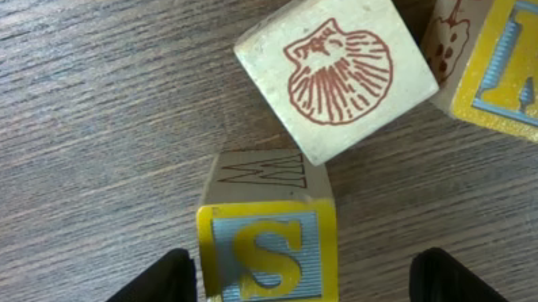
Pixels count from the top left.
Q1. Which way, right or left in the camera view, would the yellow letter block at pixel 522,42 need to slide to close the horizontal gap with the shell drawing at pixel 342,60?
A. left
B. right
A1. A

Q2. If motion from the yellow letter block at pixel 522,42's position to the shell drawing's position continued one more equal step, would it end up to the right or left of the shell drawing?
A. left
B. right
A2. A

